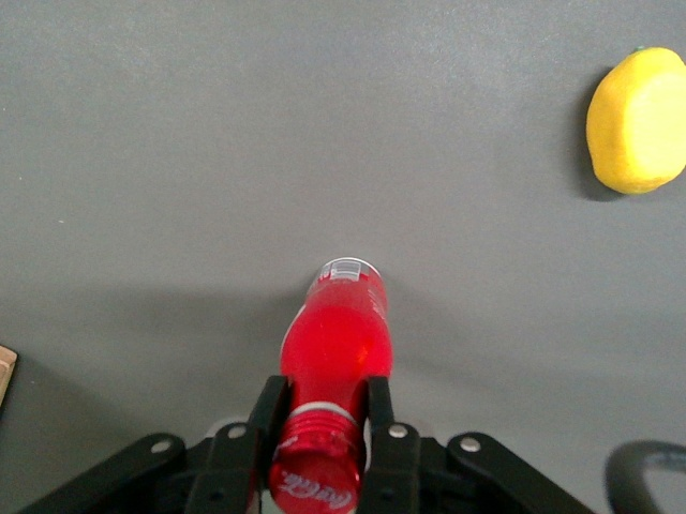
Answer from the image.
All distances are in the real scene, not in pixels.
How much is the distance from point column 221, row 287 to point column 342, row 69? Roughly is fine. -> 169 mm
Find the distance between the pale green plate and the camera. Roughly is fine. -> not in view
